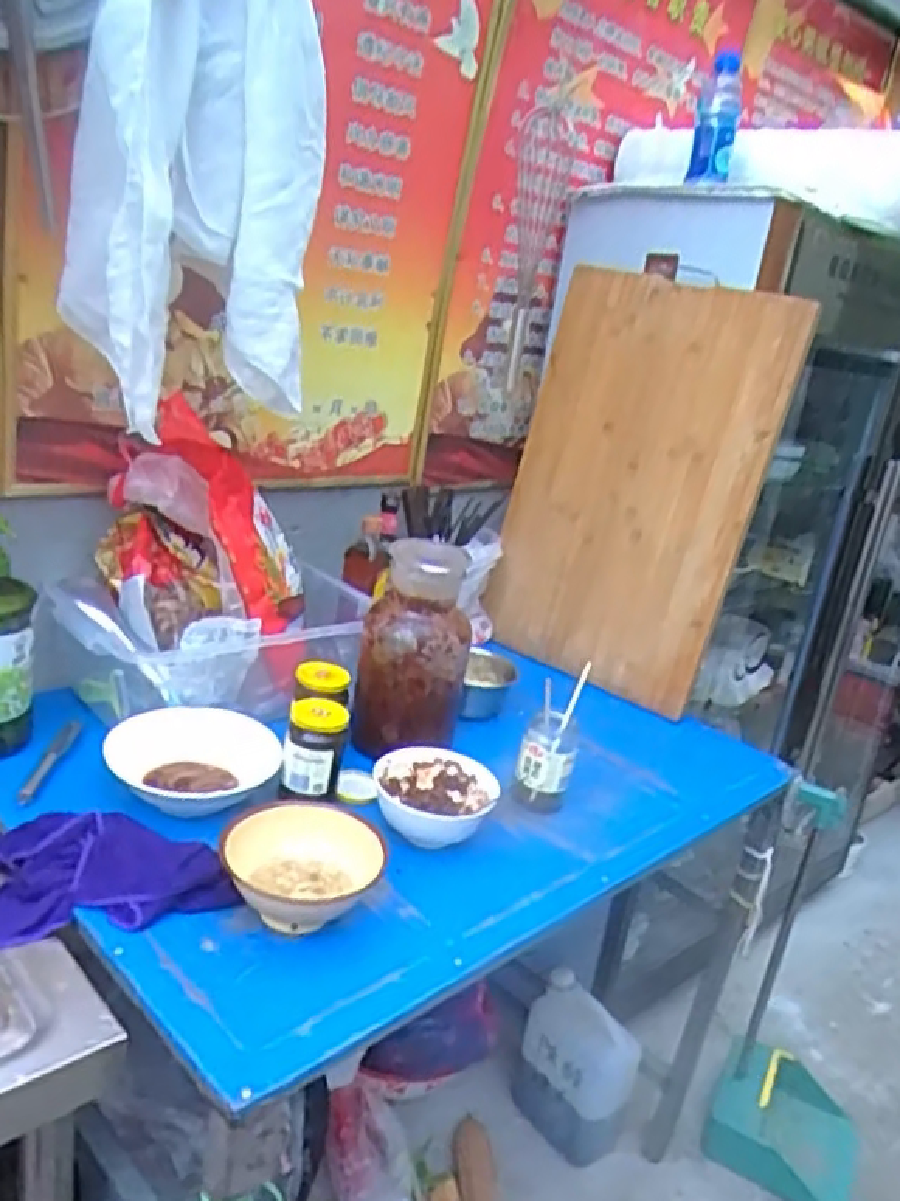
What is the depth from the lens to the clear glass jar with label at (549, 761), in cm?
114.1
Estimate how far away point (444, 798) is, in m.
1.036
